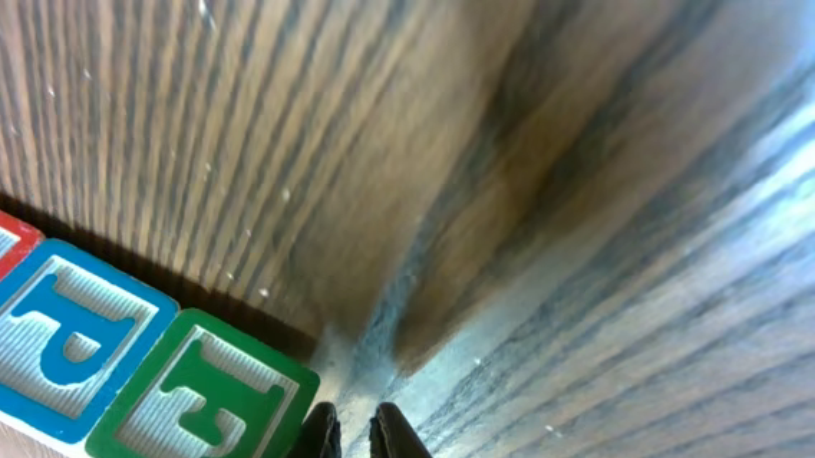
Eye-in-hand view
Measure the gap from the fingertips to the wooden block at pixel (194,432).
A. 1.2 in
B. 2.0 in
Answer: A
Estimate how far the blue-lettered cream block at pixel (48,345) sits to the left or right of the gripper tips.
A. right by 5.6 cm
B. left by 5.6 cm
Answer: B
